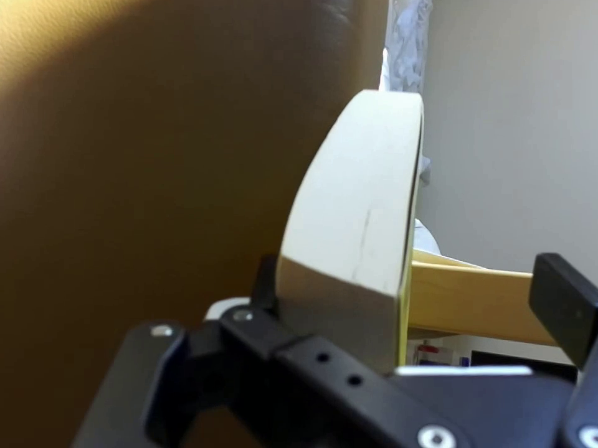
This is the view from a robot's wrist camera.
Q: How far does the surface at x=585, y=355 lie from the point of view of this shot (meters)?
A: 0.125 m.
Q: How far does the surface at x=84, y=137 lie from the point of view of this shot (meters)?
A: 0.196 m.
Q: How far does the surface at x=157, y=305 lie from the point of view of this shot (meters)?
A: 0.206 m.
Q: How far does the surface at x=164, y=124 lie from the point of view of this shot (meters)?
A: 0.204 m.
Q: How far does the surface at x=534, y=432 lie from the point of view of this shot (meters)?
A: 0.079 m.
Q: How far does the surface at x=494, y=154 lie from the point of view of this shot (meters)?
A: 1.738 m.
